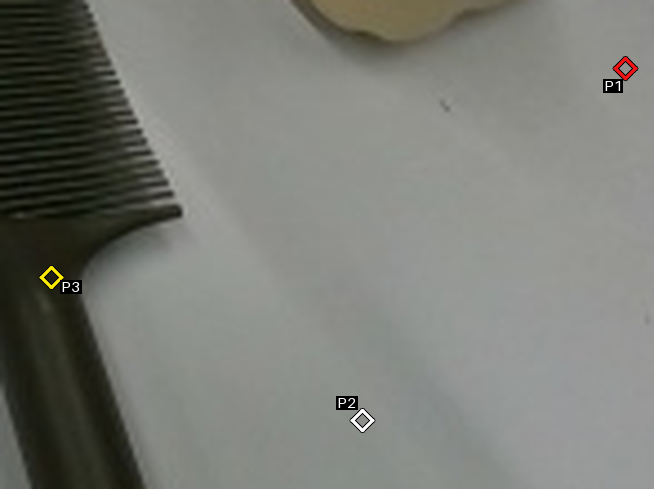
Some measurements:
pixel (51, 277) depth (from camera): 17 cm
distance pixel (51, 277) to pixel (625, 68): 16 cm
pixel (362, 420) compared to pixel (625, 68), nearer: Pixel (362, 420)
